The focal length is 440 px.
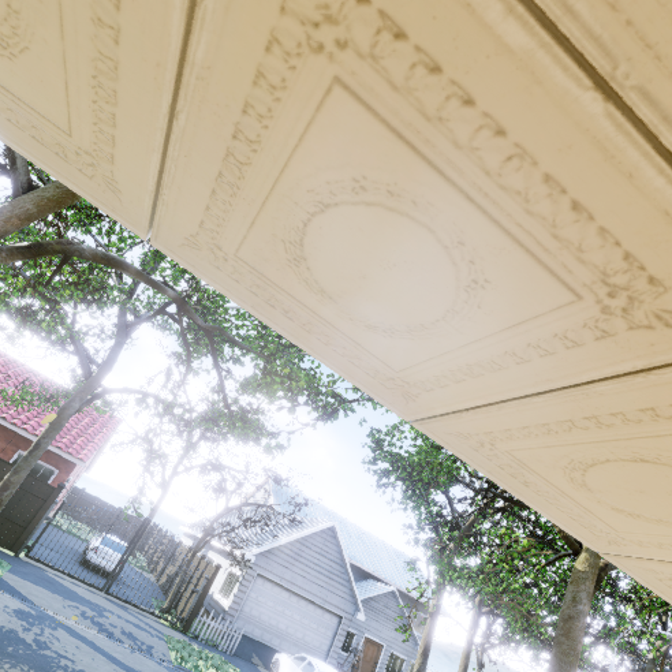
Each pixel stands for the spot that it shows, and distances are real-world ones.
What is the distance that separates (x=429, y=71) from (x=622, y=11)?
21 cm

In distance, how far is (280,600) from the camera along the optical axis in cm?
1934

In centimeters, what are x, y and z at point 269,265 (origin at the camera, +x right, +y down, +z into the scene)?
(-17, -17, 111)

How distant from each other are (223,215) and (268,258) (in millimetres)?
144

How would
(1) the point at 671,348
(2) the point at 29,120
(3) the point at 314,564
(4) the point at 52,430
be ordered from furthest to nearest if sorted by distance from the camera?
(3) the point at 314,564 → (4) the point at 52,430 → (2) the point at 29,120 → (1) the point at 671,348

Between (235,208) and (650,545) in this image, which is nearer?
(235,208)

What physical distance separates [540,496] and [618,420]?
0.63 metres

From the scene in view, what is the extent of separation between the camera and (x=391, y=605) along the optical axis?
88.1 ft

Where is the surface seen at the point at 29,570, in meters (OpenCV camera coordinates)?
(-9.99, 7.64, 13.18)

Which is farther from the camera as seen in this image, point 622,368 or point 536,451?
point 536,451

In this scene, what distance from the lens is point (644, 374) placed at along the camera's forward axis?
89 cm

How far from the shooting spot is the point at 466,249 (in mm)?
822

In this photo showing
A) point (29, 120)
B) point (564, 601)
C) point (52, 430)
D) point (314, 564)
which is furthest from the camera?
point (314, 564)

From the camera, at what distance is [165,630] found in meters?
14.6

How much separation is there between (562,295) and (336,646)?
24.1m

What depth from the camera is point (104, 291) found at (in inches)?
500

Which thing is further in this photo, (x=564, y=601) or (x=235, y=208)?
(x=564, y=601)

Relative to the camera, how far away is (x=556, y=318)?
864 mm

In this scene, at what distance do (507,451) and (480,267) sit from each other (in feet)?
2.51

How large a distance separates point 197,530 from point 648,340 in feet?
109

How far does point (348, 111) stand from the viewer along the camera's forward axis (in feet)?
2.32

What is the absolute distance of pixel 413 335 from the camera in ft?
3.58

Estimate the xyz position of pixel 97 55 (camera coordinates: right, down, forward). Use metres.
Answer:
(-0.43, -0.50, 0.82)
